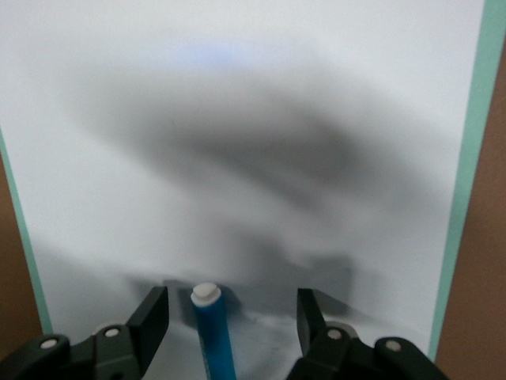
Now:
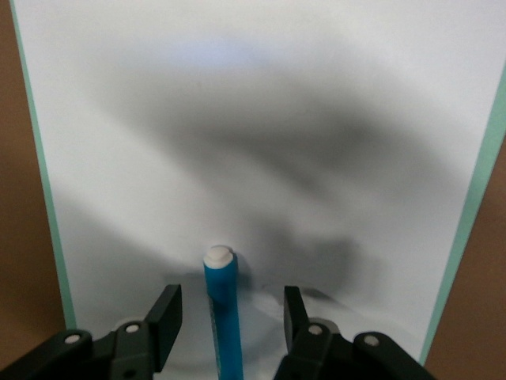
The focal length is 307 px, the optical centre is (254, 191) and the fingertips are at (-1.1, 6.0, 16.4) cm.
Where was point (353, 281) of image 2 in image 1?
[350, 297]
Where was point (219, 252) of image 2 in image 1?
[206, 289]
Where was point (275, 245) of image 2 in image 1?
[266, 263]
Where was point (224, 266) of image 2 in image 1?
[212, 303]
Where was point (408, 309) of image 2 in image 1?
[408, 322]
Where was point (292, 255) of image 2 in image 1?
[284, 274]
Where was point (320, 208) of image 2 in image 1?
[312, 225]
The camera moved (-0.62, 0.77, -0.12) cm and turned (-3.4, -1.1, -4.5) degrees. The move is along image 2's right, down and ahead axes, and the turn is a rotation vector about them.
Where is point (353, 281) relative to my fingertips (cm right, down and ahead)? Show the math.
Match in image 1: (350, 297)
Lens distortion: small
With the camera's turn undone = (350, 297) rotated by (3.4, 1.1, 4.5) degrees = (347, 285)
Disparity in x = 347 - 353 = -6 px, too small to triangulate
Depth by eye ≈ 16.0 cm
Right of the camera = (x - centre x) · depth / focal length = (353 - 254) · 16.0 / 307 = 5.2 cm
Down from the camera = (y - centre y) · depth / focal length = (281 - 191) · 16.0 / 307 = 4.7 cm
Offset = (right, down, depth) - fingertips = (5.2, 4.7, 16.0) - (-1.1, 6.0, 16.4) = (6.3, -1.3, -0.4) cm
If I closed now, would that point be between the fingertips? no
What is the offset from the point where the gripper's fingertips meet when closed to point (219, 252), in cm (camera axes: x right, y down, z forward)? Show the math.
Match in image 1: (206, 289)
Lens distortion: small
With the camera's turn undone = (206, 289) rotated by (3.4, 1.1, 4.5) degrees = (206, 265)
Disparity in x = 206 - 219 = -13 px
Pixels from centre = 206 - 254 = -48 px
Depth = (focal length · move right - pixels from centre · move ahead) / disparity = (307 · (-0.62) - (-48) · (-0.12)) / (-13) = (-190.34 - 5.76) / (-13) = -196.1 / (-13) = 15.1 cm
Right of the camera = (x - centre x) · depth / focal length = (219 - 254) · 15.1 / 307 = -1.7 cm
Down from the camera = (y - centre y) · depth / focal length = (252 - 191) · 15.1 / 307 = 3.0 cm
Offset = (right, down, depth) - fingertips = (-1.7, 3.0, 15.1) - (-1.1, 6.0, 16.4) = (-0.6, -3.0, -1.3) cm
If I closed now, would that point be between the fingertips? no
